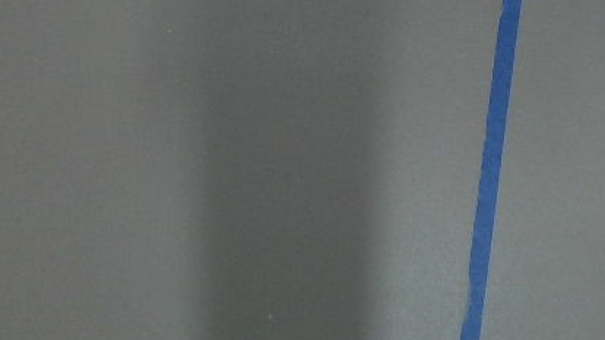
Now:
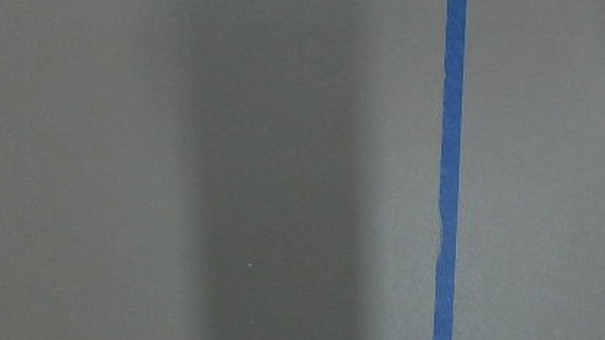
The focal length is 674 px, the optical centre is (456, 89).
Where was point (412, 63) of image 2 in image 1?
[453, 123]
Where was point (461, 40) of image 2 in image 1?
[504, 103]
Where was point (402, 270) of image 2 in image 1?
[426, 333]
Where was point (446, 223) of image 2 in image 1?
[475, 289]
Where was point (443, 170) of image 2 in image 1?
[476, 234]
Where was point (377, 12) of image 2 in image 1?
[422, 69]
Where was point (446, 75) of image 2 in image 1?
[487, 138]
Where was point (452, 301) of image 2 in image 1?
out of view
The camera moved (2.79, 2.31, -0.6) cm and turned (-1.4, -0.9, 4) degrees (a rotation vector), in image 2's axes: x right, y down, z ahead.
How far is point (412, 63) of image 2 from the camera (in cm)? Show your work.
Same point in image 1: (453, 123)
Lens distortion: small
Without the rotation = (453, 123) rotated by (1.4, 0.9, -4) degrees = (465, 106)
Disparity in x = 465 − 412 = 53 px
Pixels from centre = 465 − 456 = 9 px
Depth = (focal length × move right − pixels from centre × move ahead) ÷ disparity = (674 × 2.79 − 9 × (-0.6)) ÷ 53 = (1880.46 − (-5.4)) ÷ 53 = 1885.86 ÷ 53 = 35.6 cm
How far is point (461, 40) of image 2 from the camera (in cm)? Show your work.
Same point in image 1: (504, 103)
Lens distortion: small
Without the rotation = (504, 103) rotated by (1.4, 0.9, -4) degrees = (515, 83)
Disparity in x = 515 − 461 = 54 px
Pixels from centre = 515 − 456 = 59 px
Depth = (focal length × move right − pixels from centre × move ahead) ÷ disparity = (674 × 2.79 − 59 × (-0.6)) ÷ 54 = (1880.46 − (-35.4)) ÷ 54 = 1915.86 ÷ 54 = 35.5 cm
